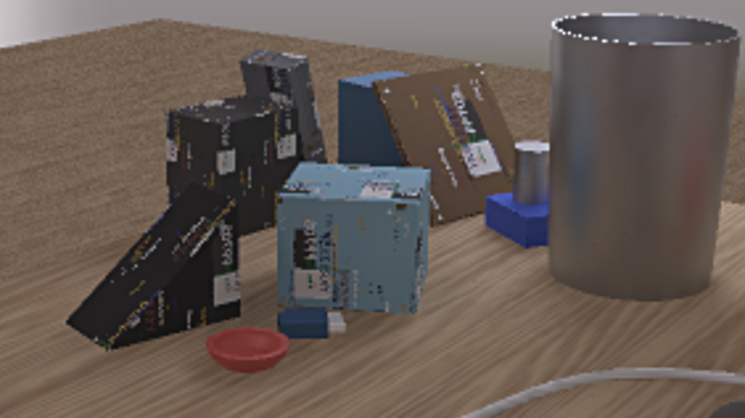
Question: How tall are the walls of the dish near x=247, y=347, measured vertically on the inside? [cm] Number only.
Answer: 0.9

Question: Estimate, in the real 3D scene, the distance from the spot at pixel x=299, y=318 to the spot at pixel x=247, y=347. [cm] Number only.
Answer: 4.2

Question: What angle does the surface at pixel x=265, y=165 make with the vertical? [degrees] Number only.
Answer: 0

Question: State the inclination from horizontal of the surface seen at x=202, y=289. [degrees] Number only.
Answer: 90

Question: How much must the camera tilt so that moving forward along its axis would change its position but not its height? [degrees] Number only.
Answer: 17

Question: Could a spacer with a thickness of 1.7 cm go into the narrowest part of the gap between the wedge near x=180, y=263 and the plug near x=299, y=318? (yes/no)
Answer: Yes.

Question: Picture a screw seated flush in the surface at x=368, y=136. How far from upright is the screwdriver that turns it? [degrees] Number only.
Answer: 90

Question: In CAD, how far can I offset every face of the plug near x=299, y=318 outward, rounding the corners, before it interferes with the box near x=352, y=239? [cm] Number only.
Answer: 2.7

